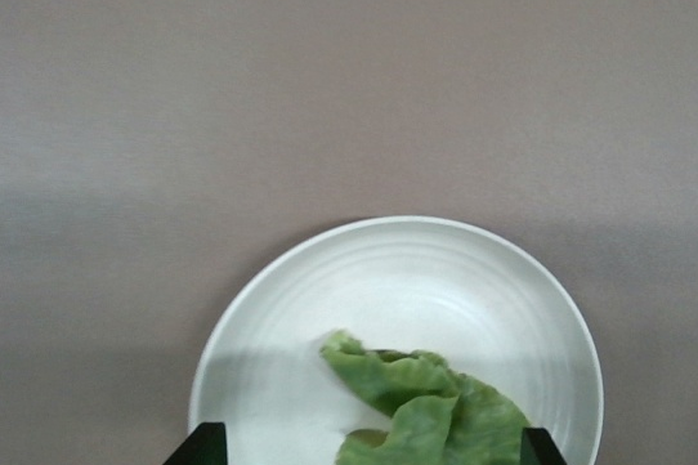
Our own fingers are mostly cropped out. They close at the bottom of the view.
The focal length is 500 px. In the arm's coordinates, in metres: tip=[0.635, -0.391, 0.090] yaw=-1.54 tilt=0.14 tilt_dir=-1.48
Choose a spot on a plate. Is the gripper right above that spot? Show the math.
Plate: pixel (408, 282)
Going straight down, the gripper lands at: (362, 377)
Gap right in the picture ≈ 0.025 m
Gap up in the picture ≈ 0.045 m
Picture right, in the arm's axes = (cos(yaw), sin(yaw)) = (cos(-1.54), sin(-1.54)) = (0.031, -1.000)
Picture up, in the arm's axes = (-sin(yaw), cos(yaw)) = (1.000, 0.031)
Move = gap right * picture right + gap up * picture up = 0.025 * (0.031, -1.000) + 0.045 * (1.000, 0.031) = (0.046, -0.024) m
Goal = tip + move = (0.635, -0.391) + (0.046, -0.024) = (0.681, -0.415) m
Length of the move = sqrt(0.046^2 + (-0.024)^2) = 0.052 m
Lined up (within 0.02 m)? 0.052 >= 0.02, so no
